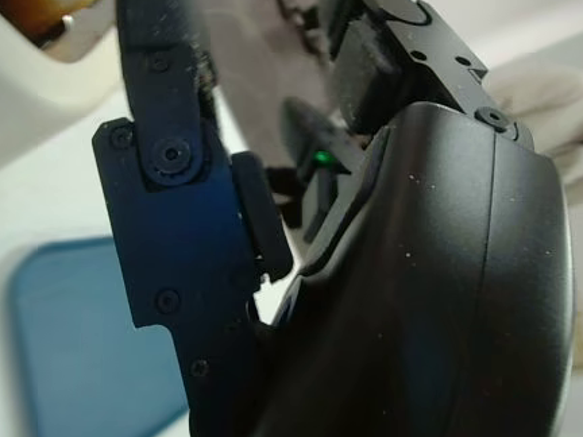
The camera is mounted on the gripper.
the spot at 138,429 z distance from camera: 0.32 m
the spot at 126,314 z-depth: 0.33 m
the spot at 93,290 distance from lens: 0.31 m
